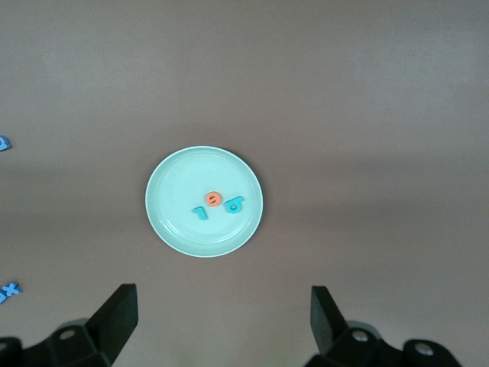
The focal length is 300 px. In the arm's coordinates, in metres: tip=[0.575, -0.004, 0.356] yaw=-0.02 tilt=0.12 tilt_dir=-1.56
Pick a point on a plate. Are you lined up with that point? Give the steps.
Plate: at (204, 196)
Spot straight below the gripper: (236, 171)
Error right in the image ≈ -0.058 m
Error up in the image ≈ -0.044 m
Image right, in the arm's axes = (cos(yaw), sin(yaw)) = (cos(-0.02), sin(-0.02)) = (1.000, -0.020)
Image up, in the arm's axes = (-sin(yaw), cos(yaw)) = (0.020, 1.000)
Move = error right · image right + error up · image up = -0.058 · (1.000, -0.020) + (-0.044) · (0.020, 1.000) = (-0.059, -0.043) m
Target = tip + move = (0.575, -0.004) + (-0.059, -0.043) = (0.516, -0.047) m
Distance to move = √((-0.059)² + (-0.043)²) = 0.073 m
Lined up (within 0.02 m)? 0.073 ≥ 0.02, so no
